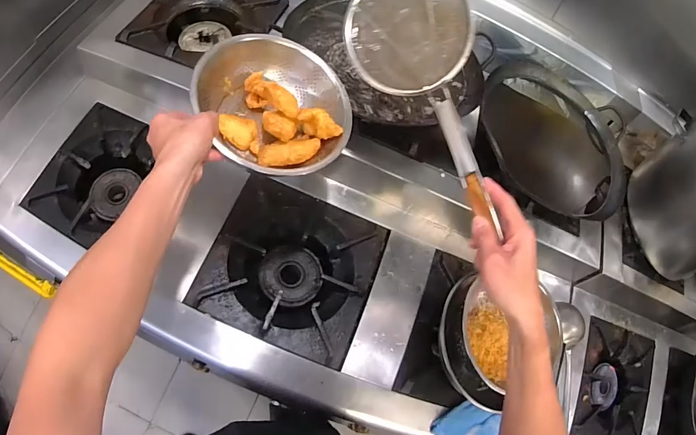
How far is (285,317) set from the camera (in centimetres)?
70.9

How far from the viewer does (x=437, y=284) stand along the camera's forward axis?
811mm

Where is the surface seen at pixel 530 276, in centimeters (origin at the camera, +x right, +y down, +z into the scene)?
(19.1, 6.5, 40.2)

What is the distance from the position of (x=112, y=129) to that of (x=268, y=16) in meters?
0.425

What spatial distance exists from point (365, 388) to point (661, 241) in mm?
786

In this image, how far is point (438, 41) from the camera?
51.4 centimetres

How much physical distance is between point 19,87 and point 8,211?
0.953ft

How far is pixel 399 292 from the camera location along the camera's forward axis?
2.570ft

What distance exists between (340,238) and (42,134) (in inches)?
27.23

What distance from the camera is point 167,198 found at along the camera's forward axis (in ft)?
1.199

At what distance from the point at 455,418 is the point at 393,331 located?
21.5 centimetres

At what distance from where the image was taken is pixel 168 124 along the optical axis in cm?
42.2

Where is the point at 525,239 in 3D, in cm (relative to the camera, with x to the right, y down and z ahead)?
(18.7, 2.6, 40.9)

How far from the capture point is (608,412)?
2.512ft

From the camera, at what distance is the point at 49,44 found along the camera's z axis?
2.329 ft

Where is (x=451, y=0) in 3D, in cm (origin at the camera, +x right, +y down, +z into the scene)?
(15.2, -29.1, 50.2)

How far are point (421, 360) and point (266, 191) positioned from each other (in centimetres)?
44.4

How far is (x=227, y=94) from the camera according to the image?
59.0cm
